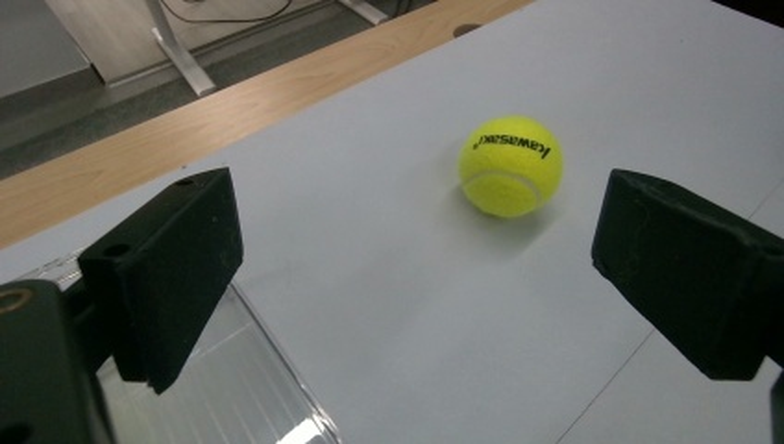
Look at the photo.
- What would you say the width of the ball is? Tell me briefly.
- Just about 63 millimeters.
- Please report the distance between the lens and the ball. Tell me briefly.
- Roughly 237 millimeters from the viewpoint.
